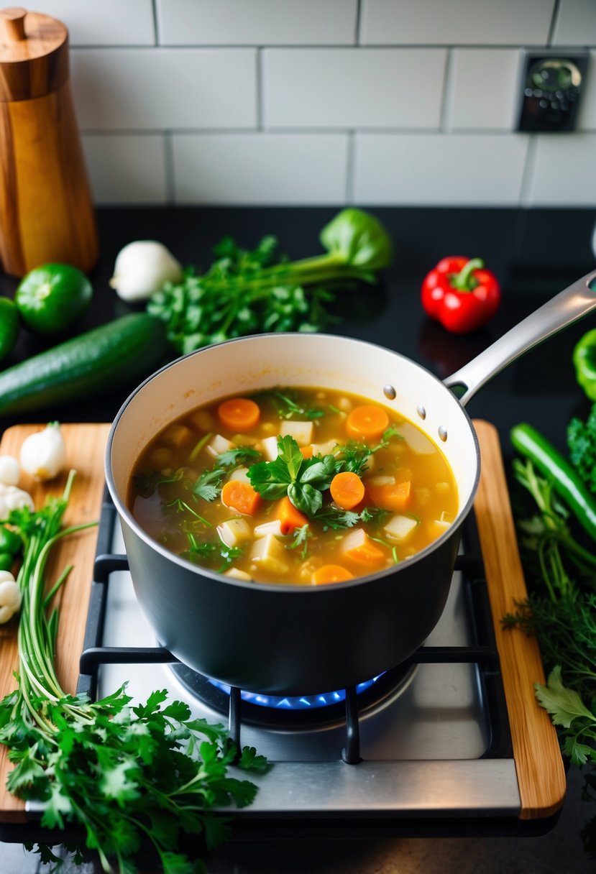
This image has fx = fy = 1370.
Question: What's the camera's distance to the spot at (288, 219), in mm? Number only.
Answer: 1327

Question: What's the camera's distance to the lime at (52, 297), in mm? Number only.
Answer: 1159

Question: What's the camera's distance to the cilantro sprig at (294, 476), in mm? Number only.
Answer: 948

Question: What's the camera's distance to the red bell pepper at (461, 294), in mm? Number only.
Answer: 1190

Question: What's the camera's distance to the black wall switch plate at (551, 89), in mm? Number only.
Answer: 1244

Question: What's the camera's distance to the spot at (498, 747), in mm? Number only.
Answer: 908

